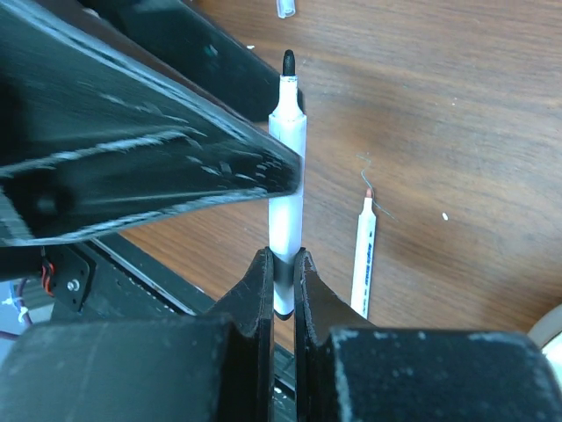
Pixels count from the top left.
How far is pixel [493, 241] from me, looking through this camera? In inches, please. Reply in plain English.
Its depth is about 9.1in.
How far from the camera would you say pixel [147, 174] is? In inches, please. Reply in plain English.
About 4.1in from the camera.
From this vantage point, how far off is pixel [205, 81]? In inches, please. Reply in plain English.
It's about 5.5in away.
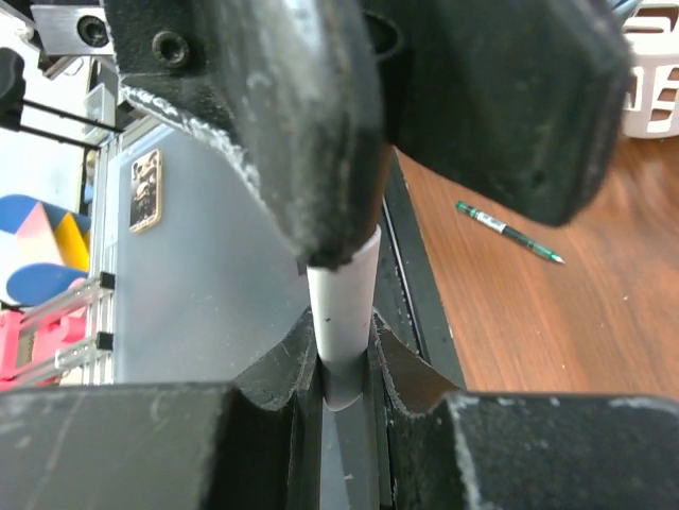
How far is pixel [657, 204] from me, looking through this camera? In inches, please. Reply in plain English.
Its depth is about 14.3in.
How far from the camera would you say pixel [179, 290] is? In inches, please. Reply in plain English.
About 25.5in from the camera.
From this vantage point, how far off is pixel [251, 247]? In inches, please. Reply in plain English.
It's about 23.4in away.
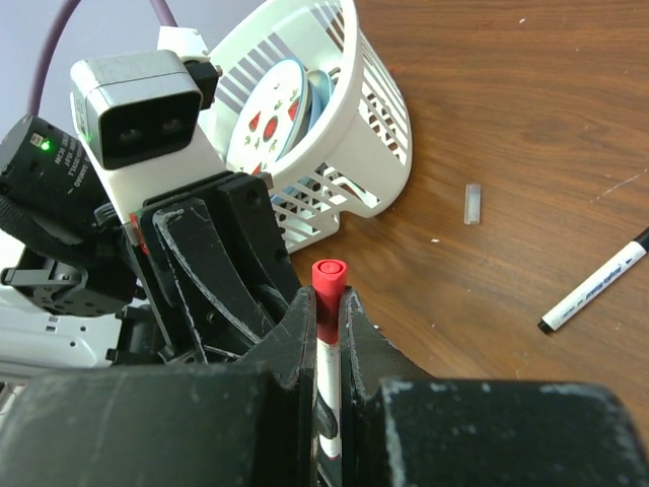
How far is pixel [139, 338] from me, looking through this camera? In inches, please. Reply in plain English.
Its depth is about 18.1in.
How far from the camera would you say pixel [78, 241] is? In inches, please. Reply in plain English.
About 9.4in from the camera.
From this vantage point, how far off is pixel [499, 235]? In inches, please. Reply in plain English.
It's about 14.5in away.
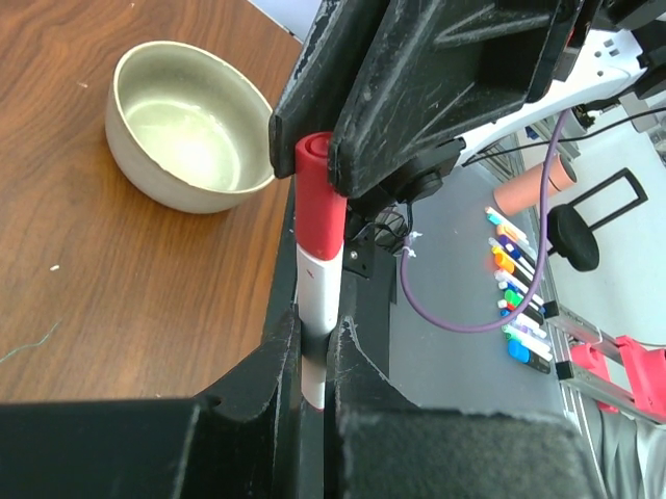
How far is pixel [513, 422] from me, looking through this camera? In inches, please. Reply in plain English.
Its depth is about 1.3in.
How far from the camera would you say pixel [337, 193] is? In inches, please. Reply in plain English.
About 3.5in from the camera.
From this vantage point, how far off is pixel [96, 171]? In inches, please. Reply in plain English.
It's about 12.3in away.
